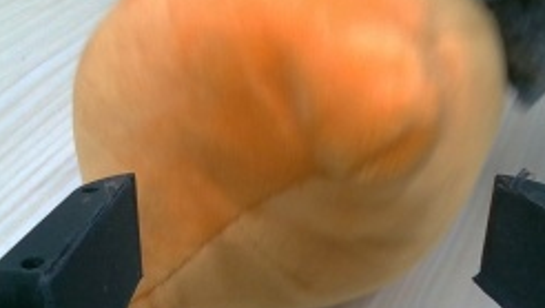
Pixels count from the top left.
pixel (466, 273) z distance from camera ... 0.180m
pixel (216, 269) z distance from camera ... 0.112m
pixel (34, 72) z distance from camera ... 0.266m
